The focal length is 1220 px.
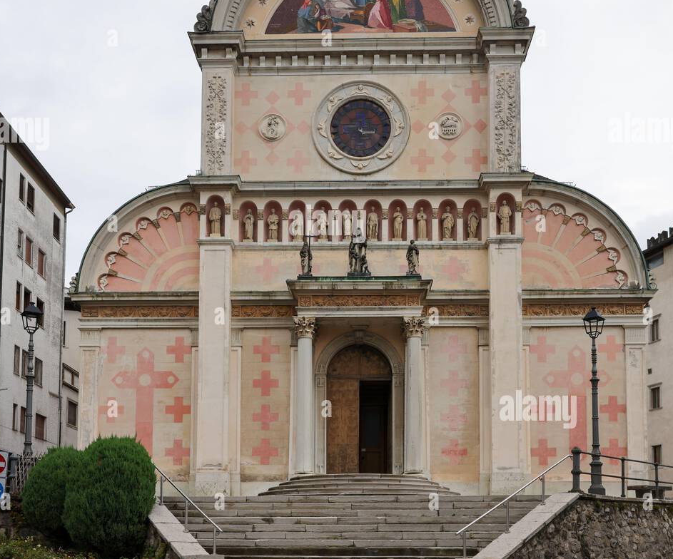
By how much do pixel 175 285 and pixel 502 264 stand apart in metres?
9.92

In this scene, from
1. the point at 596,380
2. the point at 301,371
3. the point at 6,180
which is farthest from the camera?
the point at 6,180

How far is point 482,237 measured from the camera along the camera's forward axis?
121 ft

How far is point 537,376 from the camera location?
119 feet

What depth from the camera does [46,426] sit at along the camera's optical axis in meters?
60.2

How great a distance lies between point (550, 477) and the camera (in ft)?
116

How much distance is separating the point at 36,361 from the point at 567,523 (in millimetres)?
37297

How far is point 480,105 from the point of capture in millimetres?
37881

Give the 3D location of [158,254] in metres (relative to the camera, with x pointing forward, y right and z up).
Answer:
(37.58, -5.46, 0.76)

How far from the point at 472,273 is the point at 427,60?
693 cm

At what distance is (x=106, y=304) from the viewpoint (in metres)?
37.0

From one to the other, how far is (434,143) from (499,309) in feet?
18.5

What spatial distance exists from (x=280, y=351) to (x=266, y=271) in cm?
250

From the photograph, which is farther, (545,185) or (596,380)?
(545,185)

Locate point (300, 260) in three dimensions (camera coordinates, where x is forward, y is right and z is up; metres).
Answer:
(36.52, -1.06, 0.56)

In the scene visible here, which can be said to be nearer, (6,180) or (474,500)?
(474,500)

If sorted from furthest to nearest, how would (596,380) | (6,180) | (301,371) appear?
(6,180), (301,371), (596,380)

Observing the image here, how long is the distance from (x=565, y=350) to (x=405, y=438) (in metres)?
5.70

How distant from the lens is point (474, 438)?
117ft

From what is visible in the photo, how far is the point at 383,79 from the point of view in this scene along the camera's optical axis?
38.0 m

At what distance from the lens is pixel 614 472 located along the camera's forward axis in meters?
35.5

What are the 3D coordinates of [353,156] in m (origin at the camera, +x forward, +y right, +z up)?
(37.79, 0.53, 3.80)
